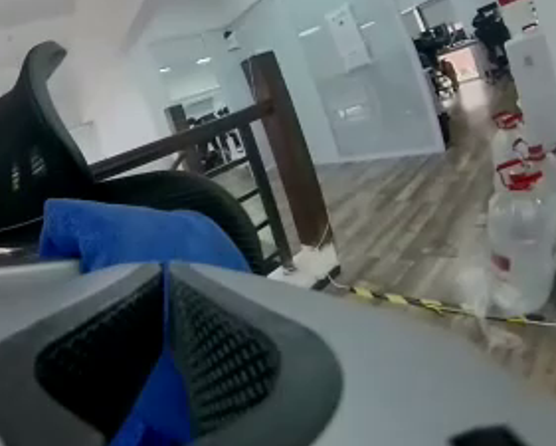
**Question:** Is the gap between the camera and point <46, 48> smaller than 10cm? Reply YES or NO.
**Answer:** NO

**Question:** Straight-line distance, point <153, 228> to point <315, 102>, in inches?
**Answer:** 148.2in

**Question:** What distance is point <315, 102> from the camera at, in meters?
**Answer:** 3.573m

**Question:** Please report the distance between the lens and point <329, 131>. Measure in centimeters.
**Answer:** 368.9cm

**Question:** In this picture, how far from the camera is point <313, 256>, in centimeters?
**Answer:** 182.7cm

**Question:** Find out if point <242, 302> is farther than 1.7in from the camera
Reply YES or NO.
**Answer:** YES

